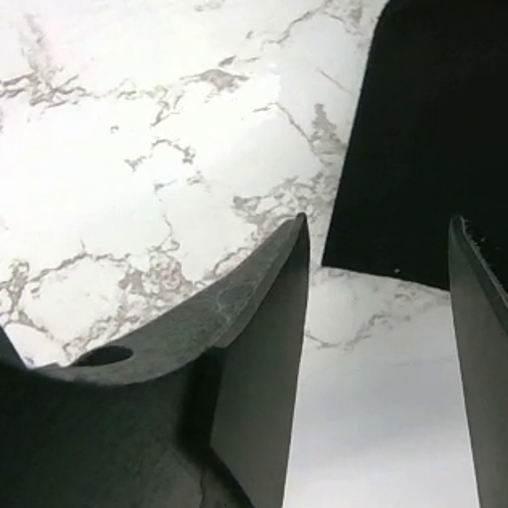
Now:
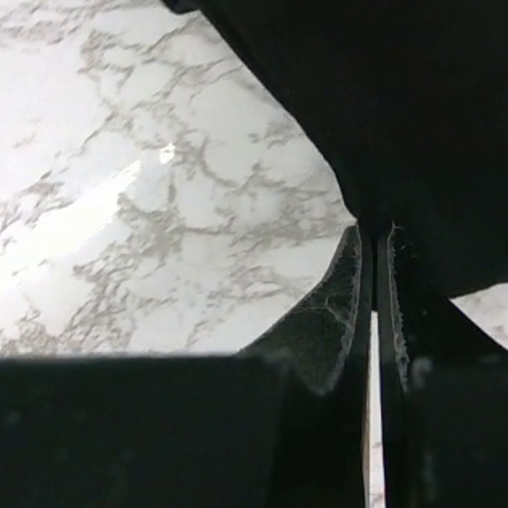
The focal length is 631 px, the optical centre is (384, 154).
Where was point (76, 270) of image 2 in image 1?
[236, 203]
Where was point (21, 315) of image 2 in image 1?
[156, 243]
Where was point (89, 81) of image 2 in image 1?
out of view
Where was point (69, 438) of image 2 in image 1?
on the gripper
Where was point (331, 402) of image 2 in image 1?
on the gripper
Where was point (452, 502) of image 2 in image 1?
on the gripper
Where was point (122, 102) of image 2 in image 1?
out of view
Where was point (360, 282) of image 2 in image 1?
on the gripper
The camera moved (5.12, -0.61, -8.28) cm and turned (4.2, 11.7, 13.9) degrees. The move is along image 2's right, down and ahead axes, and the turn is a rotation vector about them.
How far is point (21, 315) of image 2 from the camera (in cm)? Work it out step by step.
Same point in image 1: (156, 243)
Lens distortion: small
Without the rotation = (156, 243) rotated by (-4.2, -11.7, -13.9) degrees = (31, 377)
Parallax in y = 377 - 315 = 62 px
Pixels from centre = 377 - 154 = 223 px
Depth = (focal length * move down - pixels from centre * move ahead) / parallax = (631 * (-0.61) - 223 * (-8.28)) / 62 = (-384.91 - (-1846.44)) / 62 = 1461.53 / 62 = 23.6 cm
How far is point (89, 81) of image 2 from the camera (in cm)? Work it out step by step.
Same point in image 1: out of view, so can't triangulate
Depth: about 23.0 cm
